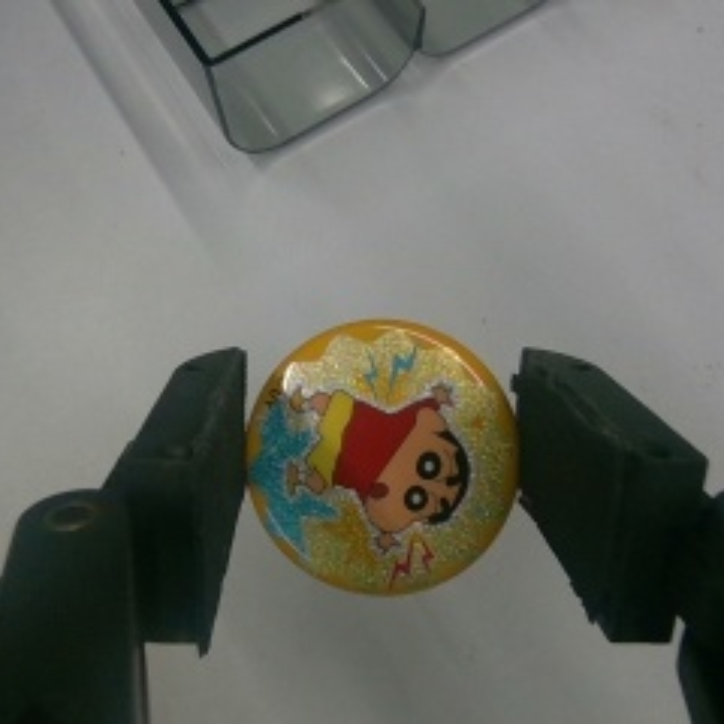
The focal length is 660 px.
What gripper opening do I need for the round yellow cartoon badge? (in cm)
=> ~3.6cm
